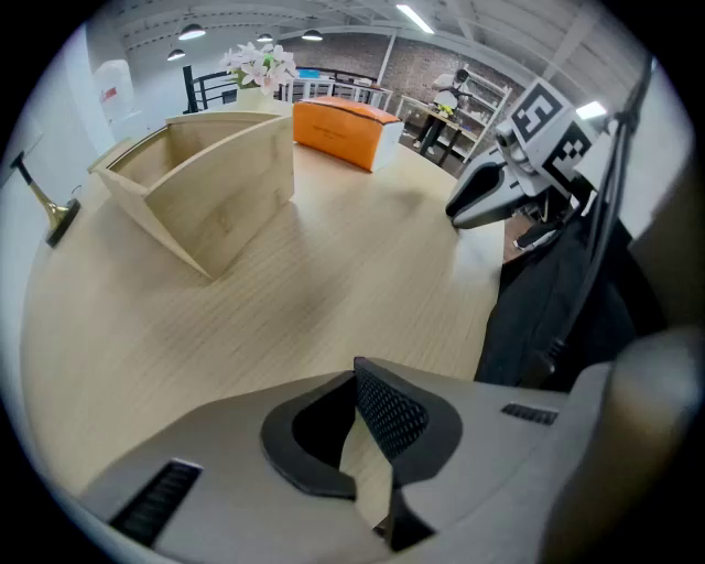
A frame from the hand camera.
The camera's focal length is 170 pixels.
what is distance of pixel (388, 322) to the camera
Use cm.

12.4

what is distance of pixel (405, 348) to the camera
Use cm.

11.7

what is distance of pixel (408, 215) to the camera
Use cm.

19.1

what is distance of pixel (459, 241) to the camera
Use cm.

19.4

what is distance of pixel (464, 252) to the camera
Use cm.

18.6

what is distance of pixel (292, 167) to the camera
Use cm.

13.4

